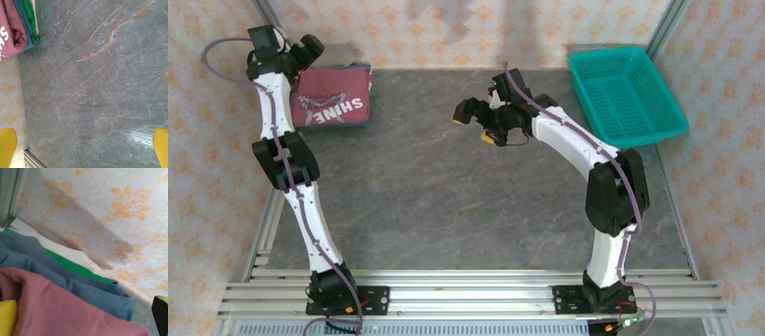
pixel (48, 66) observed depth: 406 millimeters
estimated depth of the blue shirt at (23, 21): 364 millimeters
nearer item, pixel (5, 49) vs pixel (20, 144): pixel (5, 49)
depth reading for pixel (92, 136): 320 millimeters
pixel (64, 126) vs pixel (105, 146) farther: pixel (64, 126)
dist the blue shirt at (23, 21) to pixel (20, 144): 579 millimeters
